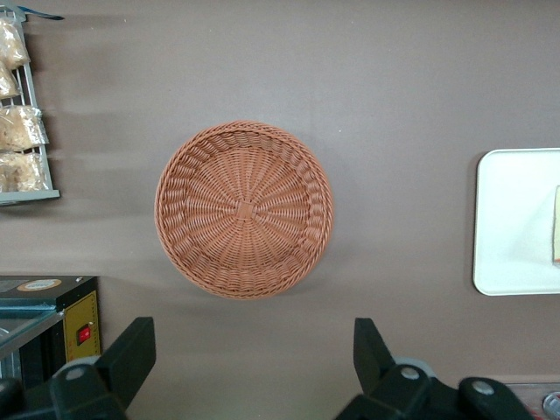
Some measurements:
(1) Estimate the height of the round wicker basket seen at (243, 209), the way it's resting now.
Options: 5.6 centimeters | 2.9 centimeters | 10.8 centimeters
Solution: 5.6 centimeters
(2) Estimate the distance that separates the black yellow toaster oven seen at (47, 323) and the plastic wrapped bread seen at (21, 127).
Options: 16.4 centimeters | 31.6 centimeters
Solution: 31.6 centimeters
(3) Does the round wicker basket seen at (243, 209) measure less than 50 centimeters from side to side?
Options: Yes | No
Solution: Yes
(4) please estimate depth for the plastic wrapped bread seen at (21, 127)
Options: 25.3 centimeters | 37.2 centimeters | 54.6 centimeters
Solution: 54.6 centimeters
